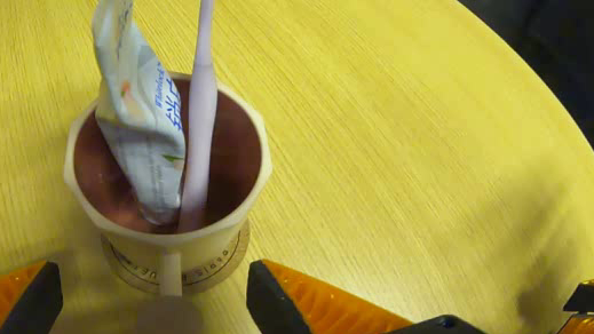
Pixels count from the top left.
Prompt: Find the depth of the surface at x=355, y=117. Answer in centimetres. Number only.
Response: 30.2

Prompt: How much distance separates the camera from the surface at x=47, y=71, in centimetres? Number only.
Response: 24.0

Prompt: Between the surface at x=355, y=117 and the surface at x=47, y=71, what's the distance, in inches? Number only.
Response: 10.3

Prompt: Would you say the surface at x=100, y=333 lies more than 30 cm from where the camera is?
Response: no

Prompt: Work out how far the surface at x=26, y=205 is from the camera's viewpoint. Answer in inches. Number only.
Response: 7.7

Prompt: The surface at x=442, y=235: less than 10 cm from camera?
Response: no

